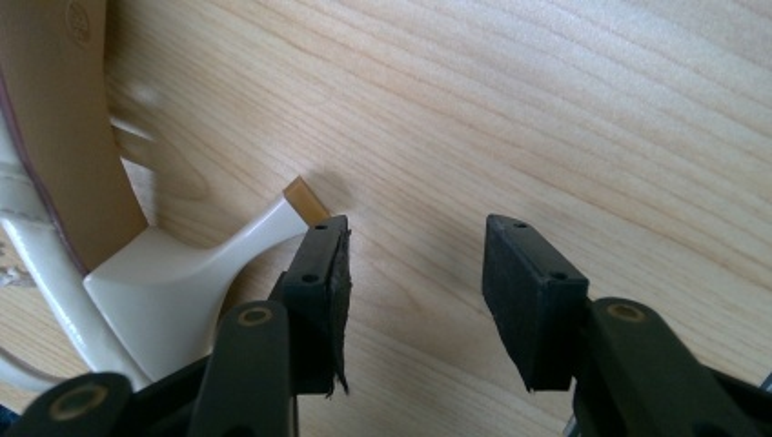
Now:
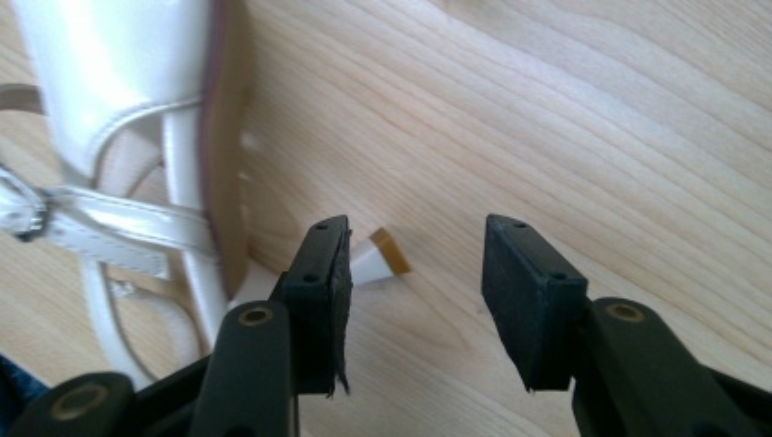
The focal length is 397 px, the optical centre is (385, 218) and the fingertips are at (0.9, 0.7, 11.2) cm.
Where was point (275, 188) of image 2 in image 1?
[179, 145]
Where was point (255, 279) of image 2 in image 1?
[143, 250]
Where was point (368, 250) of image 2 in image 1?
[278, 203]
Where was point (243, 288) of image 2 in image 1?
[111, 259]
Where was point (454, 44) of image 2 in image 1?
out of view
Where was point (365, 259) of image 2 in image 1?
[273, 214]
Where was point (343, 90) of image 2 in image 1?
[237, 14]
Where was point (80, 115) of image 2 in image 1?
out of view
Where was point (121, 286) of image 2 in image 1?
[4, 274]
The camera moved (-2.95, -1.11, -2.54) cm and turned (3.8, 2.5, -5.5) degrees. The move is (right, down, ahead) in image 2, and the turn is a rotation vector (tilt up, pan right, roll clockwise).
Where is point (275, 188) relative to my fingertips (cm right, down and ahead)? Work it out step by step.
Same point in image 1: (179, 145)
Lens distortion: small
With the camera's turn undone = (179, 145) rotated by (-3.8, -2.5, 5.5) degrees = (166, 150)
Disparity in x = 166 - 275 = -109 px
Pixels from centre = 166 - 385 = -219 px
Depth = (focal length * move right - pixels from centre * move ahead) / disparity = (397 * (-2.95) - (-219) * (-2.54)) / (-109) = (-1171.15 - 556.26) / (-109) = -1727.41 / (-109) = 15.8 cm
Right of the camera = (x - centre x) * depth / focal length = (275 - 385) * 15.8 / 397 = -4.4 cm
Down from the camera = (y - centre y) * depth / focal length = (188 - 218) * 15.8 / 397 = -1.2 cm
Offset = (right, down, depth) - fingertips = (-4.4, -1.2, 15.8) - (0.9, 0.7, 11.2) = (-5.3, -1.9, 4.6) cm
Would closing now pinch that exact spot? no
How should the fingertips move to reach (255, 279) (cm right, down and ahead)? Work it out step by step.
Same point in image 1: (143, 250)
Lens distortion: small
With the camera's turn undone = (143, 250) rotated by (-3.8, -2.5, 5.5) degrees = (114, 253)
Disparity in x = 114 - 255 = -141 px
Pixels from centre = 114 - 385 = -271 px
Depth = (focal length * move right - pixels from centre * move ahead) / disparity = (397 * (-2.95) - (-271) * (-2.54)) / (-141) = (-1171.15 - 688.34) / (-141) = -1859.49 / (-141) = 13.2 cm
Right of the camera = (x - centre x) * depth / focal length = (255 - 385) * 13.2 / 397 = -4.3 cm
Down from the camera = (y - centre y) * depth / focal length = (279 - 218) * 13.2 / 397 = 2.0 cm
Offset = (right, down, depth) - fingertips = (-4.3, 2.0, 13.2) - (0.9, 0.7, 11.2) = (-5.2, 1.3, 2.0) cm
Would closing now pinch that exact spot? no
